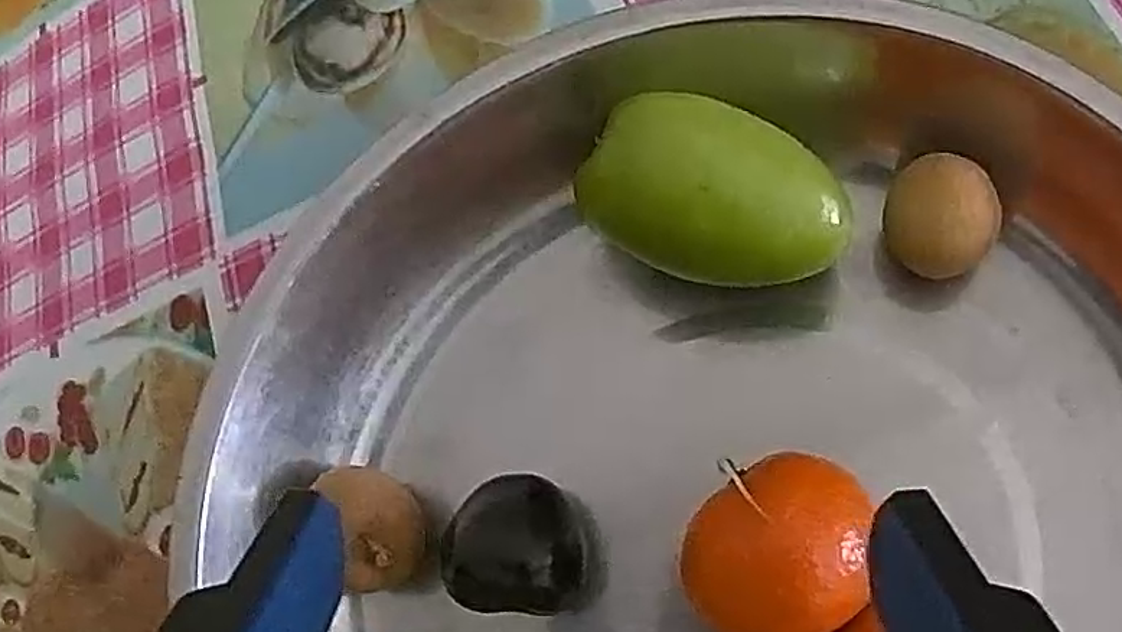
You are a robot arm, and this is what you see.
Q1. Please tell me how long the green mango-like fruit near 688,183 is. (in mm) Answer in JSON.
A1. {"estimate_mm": 52}

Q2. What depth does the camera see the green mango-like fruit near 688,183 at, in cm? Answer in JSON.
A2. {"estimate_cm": 16.6}

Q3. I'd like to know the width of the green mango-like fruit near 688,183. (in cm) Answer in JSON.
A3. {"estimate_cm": 3.5}

